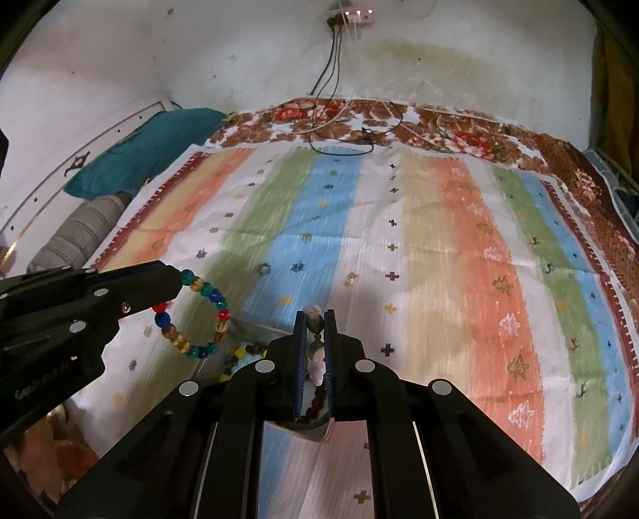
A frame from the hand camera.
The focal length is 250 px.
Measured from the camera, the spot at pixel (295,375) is 7.6cm away.
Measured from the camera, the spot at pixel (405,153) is 59.8cm away.
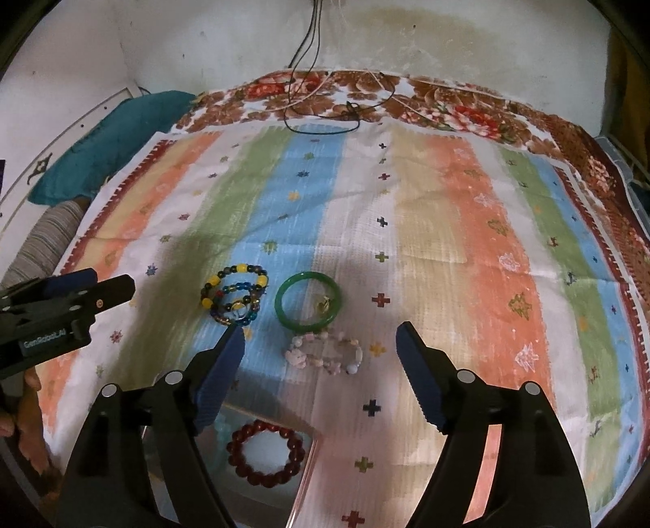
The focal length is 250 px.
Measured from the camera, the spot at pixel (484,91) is 57.3cm away.
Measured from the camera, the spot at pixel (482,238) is 30.6cm away.
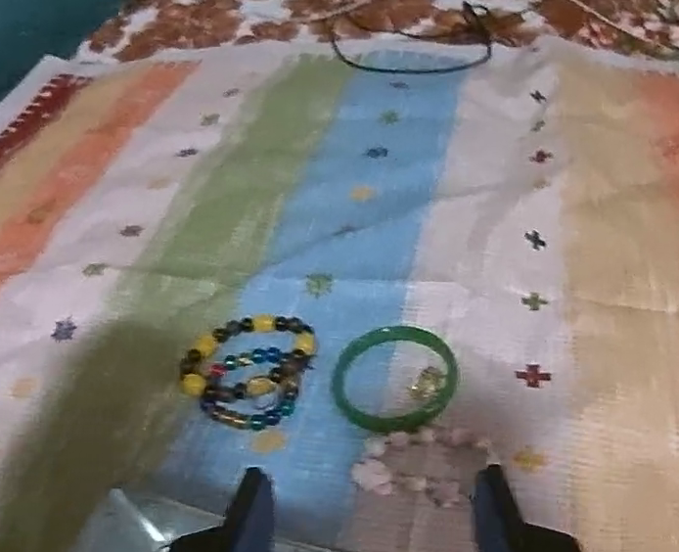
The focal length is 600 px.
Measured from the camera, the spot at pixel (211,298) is 41.6cm away.
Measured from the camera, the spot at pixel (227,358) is 37.4cm away.
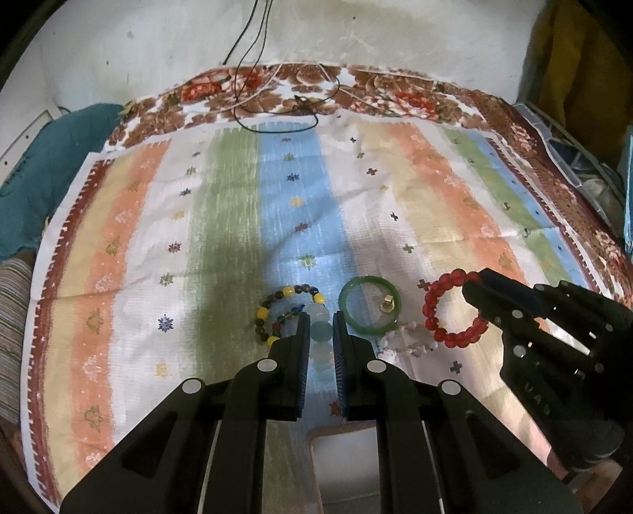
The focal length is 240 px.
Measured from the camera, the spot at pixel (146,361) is 21.1cm away.
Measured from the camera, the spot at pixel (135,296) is 25.2cm away.
